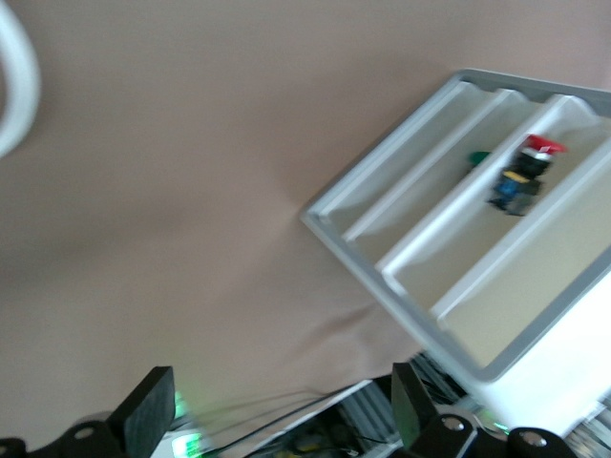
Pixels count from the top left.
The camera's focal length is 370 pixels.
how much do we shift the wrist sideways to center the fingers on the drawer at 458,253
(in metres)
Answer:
Right 0.157 m.
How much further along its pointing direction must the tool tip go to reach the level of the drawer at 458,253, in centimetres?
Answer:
20.0 cm.
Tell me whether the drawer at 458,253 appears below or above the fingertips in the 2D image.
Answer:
Above.
